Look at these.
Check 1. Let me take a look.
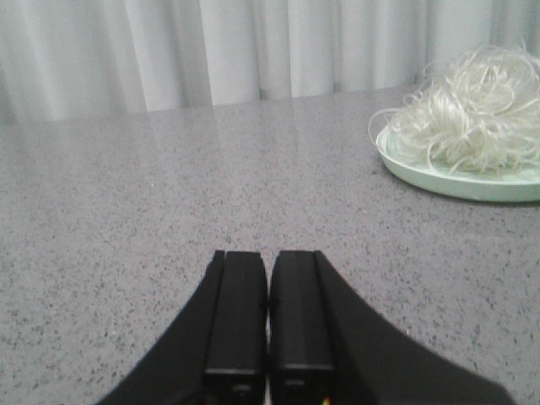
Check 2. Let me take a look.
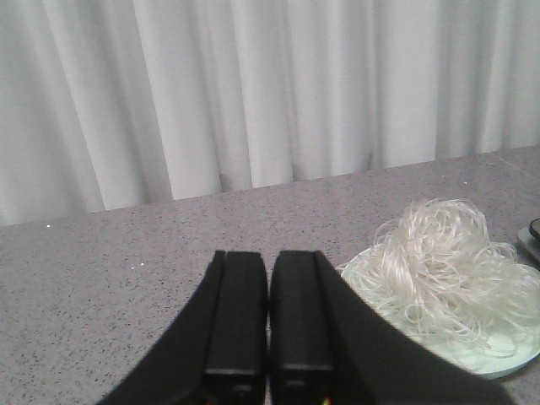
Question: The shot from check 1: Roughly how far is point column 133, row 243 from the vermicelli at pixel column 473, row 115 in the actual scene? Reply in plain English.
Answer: Somewhere around 0.280 meters.

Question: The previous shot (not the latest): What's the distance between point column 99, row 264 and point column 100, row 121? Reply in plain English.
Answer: About 0.449 meters.

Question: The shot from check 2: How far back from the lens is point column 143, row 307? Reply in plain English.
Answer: It's roughly 0.446 meters from the lens.

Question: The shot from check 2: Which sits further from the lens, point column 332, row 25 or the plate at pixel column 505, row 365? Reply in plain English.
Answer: Point column 332, row 25.

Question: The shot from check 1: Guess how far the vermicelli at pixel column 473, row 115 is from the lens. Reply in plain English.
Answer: Approximately 0.330 meters.

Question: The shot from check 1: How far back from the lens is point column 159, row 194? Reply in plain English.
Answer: It's 0.381 meters away.

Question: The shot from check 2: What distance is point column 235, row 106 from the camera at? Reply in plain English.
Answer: Estimated at 0.678 meters.

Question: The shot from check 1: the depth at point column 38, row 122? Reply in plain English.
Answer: It's about 0.713 meters away.

